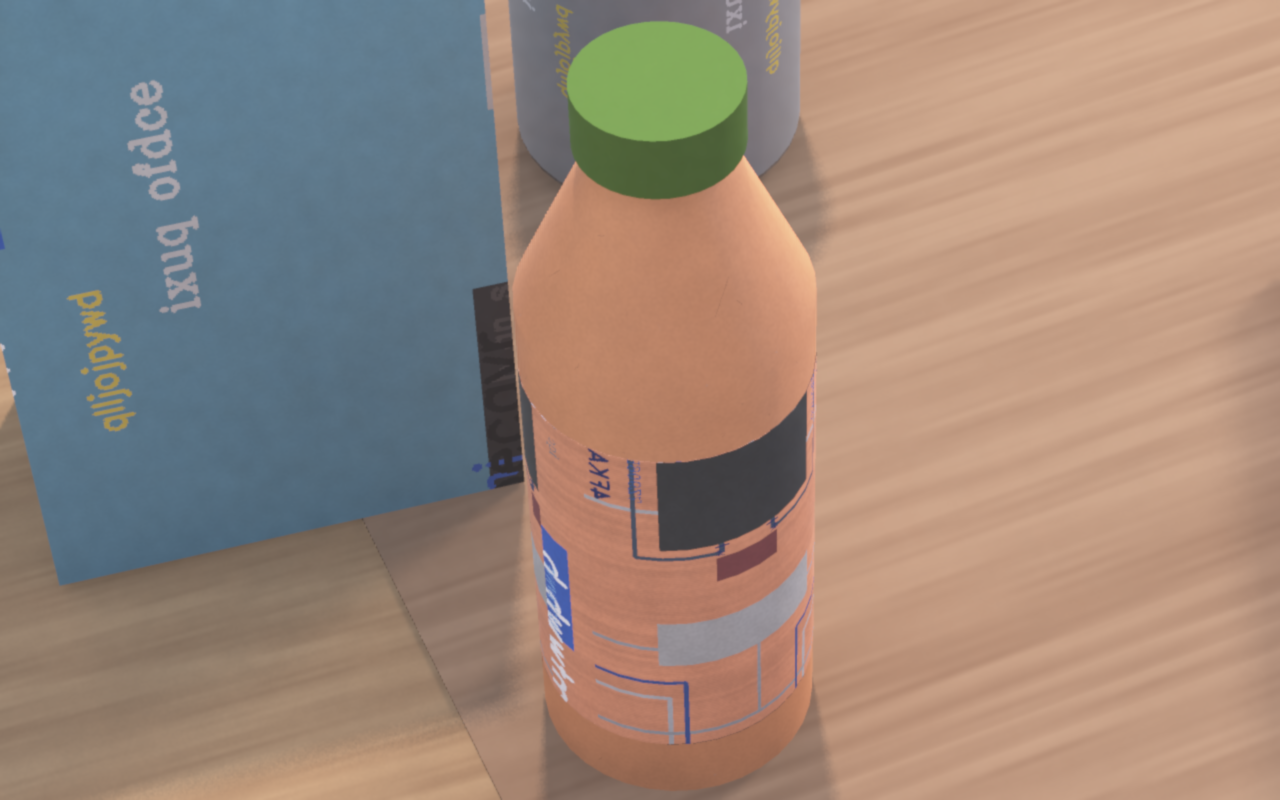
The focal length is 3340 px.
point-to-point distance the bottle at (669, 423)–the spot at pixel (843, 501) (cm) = 13
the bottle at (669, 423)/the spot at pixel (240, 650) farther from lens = spot at pixel (240, 650)
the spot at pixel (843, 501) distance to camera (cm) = 70
